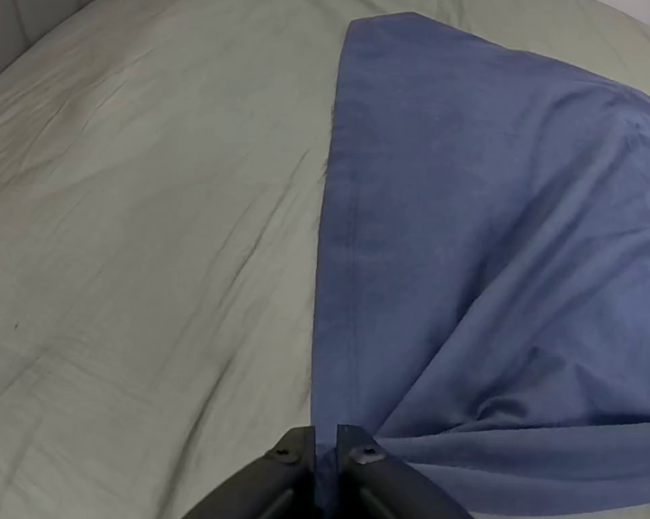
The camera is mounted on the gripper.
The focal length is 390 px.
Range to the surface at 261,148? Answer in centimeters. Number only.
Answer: 24.2
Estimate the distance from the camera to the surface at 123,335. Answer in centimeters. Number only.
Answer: 16.3
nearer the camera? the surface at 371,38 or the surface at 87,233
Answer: surface at 87,233
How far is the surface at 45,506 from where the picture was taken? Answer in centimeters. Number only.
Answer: 11.1
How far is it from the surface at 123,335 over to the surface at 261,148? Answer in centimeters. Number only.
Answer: 14.4
